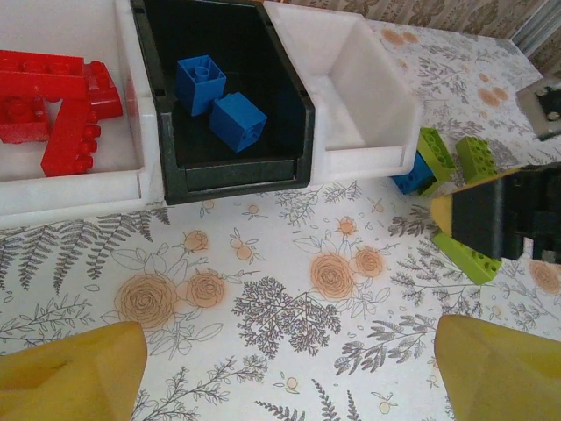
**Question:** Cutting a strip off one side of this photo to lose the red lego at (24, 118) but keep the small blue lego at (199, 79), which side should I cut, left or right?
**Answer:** left

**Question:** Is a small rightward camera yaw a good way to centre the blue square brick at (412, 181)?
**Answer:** yes

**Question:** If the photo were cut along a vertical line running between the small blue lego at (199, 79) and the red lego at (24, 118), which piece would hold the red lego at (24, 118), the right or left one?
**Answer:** left

